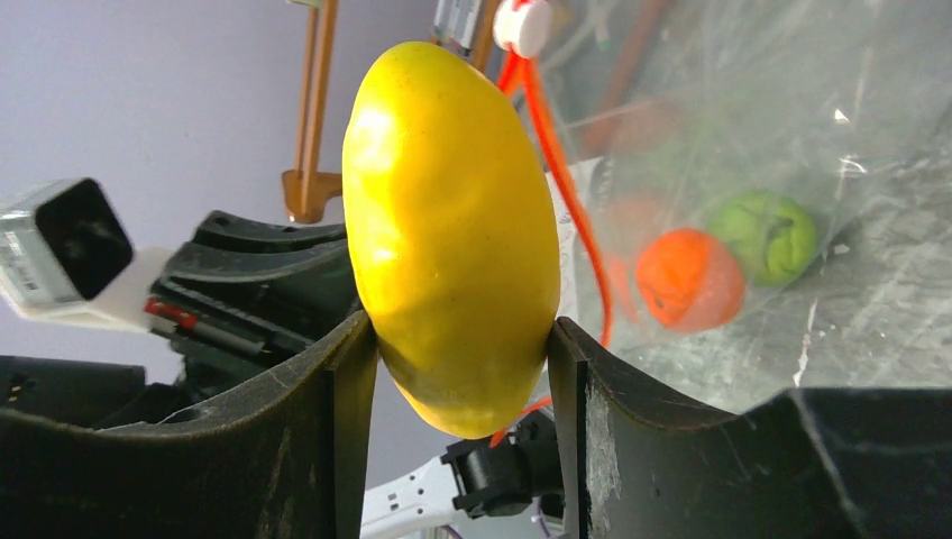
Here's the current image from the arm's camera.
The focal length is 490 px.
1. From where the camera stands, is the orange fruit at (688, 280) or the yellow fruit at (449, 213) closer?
yellow fruit
